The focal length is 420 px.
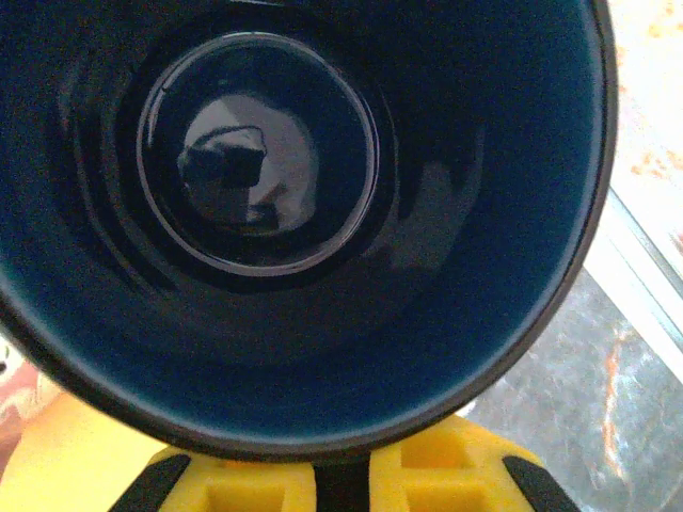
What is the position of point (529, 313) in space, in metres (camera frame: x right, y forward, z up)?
(0.027, 0.061, -0.009)

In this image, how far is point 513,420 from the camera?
0.22m

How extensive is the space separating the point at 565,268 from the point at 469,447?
0.03m

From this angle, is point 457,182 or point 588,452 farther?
point 588,452

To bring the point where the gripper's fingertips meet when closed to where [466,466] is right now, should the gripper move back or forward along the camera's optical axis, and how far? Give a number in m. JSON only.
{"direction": "back", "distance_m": 0.033}

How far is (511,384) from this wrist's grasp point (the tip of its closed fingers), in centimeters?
15.5

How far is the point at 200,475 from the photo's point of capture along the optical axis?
2.28 inches

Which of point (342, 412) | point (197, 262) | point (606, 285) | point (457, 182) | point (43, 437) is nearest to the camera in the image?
point (342, 412)

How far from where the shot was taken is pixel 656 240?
0.866 feet

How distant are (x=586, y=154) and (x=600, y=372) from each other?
0.673 feet

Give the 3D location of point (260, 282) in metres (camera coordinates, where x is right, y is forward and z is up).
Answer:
(-0.023, 0.115, -0.008)

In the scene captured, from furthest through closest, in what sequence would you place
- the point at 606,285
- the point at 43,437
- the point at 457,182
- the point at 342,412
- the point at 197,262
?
the point at 606,285 → the point at 43,437 → the point at 197,262 → the point at 457,182 → the point at 342,412

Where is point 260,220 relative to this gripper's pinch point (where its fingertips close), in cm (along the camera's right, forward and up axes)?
(-2.5, 2.6, 4.4)

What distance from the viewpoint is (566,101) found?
0.06 metres

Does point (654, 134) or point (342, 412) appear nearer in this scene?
point (342, 412)

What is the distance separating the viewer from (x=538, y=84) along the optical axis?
6.8 cm

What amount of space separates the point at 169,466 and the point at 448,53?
0.287ft

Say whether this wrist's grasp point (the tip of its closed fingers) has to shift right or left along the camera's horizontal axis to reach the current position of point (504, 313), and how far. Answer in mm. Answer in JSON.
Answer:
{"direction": "right", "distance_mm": 24}

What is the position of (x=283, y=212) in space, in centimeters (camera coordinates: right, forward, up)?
(-1.8, 12.0, 1.1)

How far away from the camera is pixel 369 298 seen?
9.3 centimetres

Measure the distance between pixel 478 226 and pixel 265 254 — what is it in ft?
0.21

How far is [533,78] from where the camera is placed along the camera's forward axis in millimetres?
69

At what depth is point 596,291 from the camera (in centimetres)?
22.0

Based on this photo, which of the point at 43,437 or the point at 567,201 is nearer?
the point at 567,201

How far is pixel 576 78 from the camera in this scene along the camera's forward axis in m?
0.06

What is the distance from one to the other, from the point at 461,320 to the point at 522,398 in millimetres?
177

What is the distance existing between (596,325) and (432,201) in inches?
6.99
